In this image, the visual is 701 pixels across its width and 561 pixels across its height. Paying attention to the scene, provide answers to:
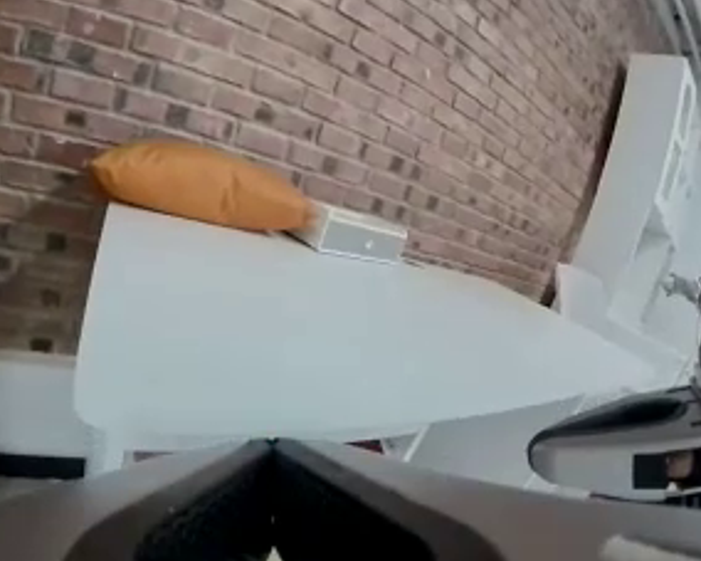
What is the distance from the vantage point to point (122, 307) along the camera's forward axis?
244mm

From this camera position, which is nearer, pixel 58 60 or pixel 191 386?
pixel 191 386

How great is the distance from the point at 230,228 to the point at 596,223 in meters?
1.655

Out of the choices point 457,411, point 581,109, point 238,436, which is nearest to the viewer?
point 238,436

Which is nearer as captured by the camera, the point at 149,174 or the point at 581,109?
the point at 149,174

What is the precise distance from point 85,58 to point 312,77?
463mm

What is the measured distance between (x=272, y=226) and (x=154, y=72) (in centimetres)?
36.7

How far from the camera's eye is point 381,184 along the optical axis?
38.22 inches

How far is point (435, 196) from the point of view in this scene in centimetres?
110.4

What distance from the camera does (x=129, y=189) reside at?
482 mm

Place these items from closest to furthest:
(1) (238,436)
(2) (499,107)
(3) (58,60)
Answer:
(1) (238,436) < (3) (58,60) < (2) (499,107)

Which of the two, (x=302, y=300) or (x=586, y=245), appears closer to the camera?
(x=302, y=300)

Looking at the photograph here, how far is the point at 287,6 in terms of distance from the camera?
0.652m

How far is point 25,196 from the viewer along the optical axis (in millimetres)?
513

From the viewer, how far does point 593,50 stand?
1367 millimetres

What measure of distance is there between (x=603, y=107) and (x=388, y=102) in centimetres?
134.6

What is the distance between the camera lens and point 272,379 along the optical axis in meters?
0.247

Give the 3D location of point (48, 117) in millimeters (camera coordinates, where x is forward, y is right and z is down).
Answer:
(487, -520, -290)

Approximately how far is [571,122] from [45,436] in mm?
2061

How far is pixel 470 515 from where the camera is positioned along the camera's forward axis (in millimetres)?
69

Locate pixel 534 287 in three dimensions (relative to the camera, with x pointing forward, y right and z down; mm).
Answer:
(1721, 861, 38)

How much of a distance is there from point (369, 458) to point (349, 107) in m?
0.859

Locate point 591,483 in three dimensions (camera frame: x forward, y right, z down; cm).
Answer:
(17.4, 12.9, 10.5)
